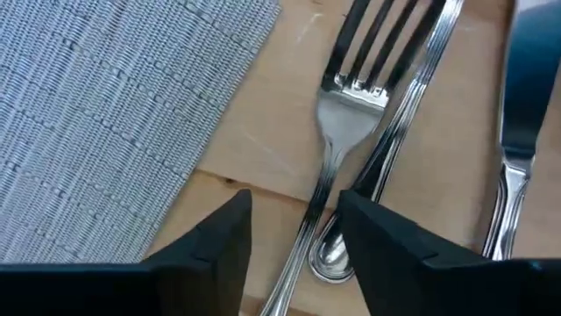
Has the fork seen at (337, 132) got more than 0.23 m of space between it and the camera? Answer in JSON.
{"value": false}
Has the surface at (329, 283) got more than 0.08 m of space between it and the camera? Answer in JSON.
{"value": true}
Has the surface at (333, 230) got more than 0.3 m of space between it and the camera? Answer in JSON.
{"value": false}
